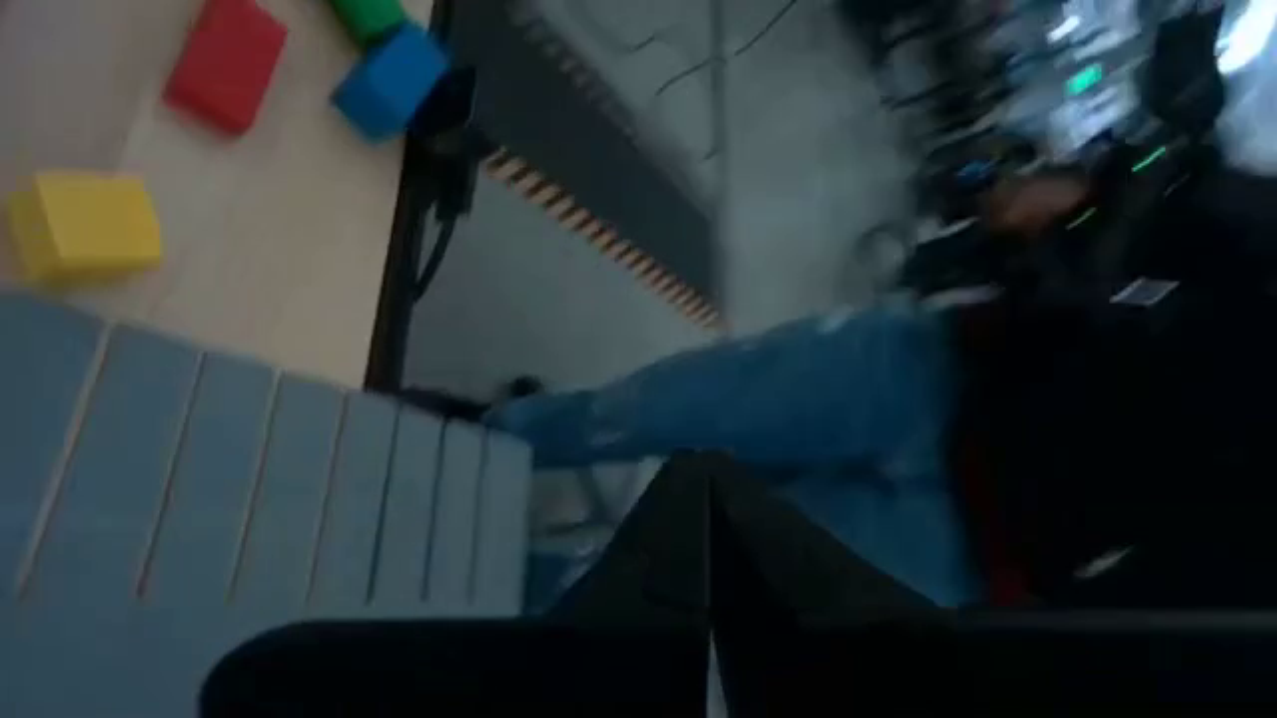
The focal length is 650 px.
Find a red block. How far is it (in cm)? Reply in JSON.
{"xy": [220, 78], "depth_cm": 27.4}
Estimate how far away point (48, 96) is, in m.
0.233
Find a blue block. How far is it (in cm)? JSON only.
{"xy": [384, 90], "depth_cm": 33.0}
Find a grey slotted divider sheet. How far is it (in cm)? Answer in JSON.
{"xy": [236, 499], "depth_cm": 26.6}
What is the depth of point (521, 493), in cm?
41.2
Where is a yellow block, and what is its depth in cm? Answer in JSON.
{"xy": [82, 218], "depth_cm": 21.5}
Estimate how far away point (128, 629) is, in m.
0.230
